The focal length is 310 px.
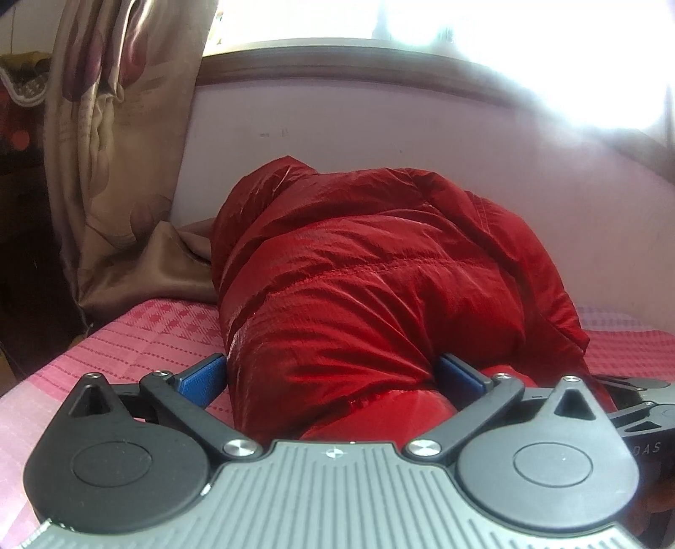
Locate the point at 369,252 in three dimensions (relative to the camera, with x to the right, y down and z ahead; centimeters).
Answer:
(1.4, -1.3, 13.7)

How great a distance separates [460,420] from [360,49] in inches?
18.11

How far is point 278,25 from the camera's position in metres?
0.402

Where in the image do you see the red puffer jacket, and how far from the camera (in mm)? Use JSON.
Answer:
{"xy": [371, 292], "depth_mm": 126}

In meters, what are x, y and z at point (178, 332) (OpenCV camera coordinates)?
(-0.166, 0.052, 0.296)

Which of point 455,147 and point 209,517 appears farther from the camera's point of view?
point 455,147

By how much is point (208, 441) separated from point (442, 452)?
5.5 cm

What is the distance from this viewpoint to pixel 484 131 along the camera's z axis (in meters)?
0.354

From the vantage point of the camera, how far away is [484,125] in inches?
13.84

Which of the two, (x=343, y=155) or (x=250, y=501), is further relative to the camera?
(x=343, y=155)

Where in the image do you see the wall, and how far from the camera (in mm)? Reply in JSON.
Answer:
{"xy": [338, 135], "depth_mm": 388}

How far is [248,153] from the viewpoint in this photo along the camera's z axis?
41.3 centimetres

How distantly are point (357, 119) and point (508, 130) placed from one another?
0.212 meters

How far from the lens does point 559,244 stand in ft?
1.228

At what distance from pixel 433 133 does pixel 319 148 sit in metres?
0.156

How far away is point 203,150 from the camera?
0.413 m

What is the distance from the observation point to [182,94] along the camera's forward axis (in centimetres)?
35.2

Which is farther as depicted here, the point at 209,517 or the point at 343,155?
the point at 343,155

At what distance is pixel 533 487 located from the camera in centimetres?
4.2
